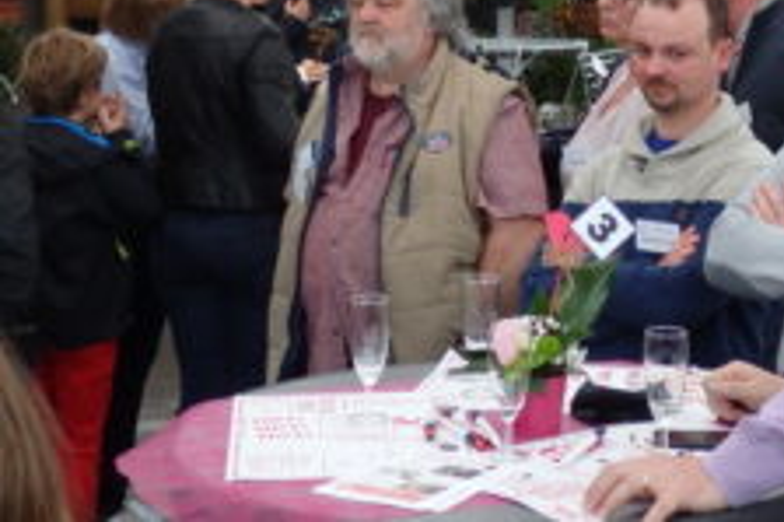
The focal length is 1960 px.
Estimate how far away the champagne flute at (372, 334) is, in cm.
224.4
